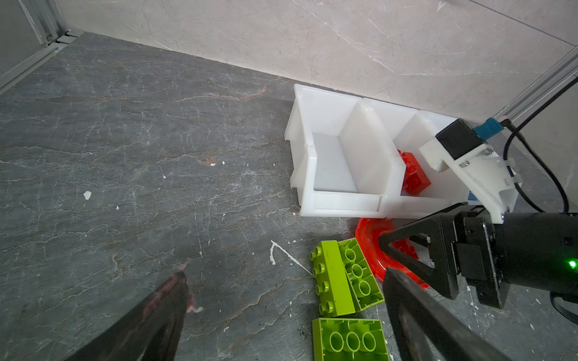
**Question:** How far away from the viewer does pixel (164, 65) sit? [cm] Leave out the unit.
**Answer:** 38.1

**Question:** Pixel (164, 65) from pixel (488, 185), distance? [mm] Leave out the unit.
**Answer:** 501

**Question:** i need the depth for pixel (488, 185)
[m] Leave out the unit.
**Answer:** 0.183

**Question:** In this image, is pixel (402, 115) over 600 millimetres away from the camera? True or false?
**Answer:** False

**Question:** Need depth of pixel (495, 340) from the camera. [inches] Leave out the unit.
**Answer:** 9.3

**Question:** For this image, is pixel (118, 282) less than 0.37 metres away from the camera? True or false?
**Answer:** True

